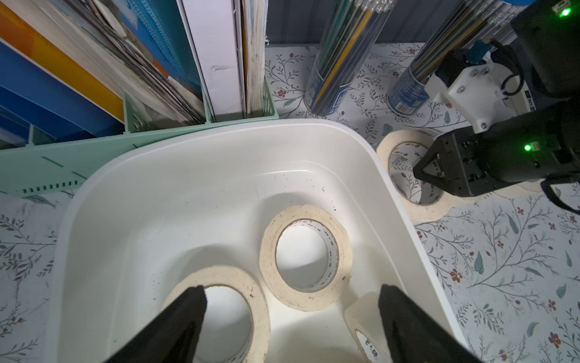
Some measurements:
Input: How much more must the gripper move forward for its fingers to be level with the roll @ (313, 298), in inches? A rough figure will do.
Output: 3 in.
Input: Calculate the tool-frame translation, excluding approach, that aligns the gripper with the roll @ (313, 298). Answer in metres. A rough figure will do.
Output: 0.03 m right / 0.13 m down.
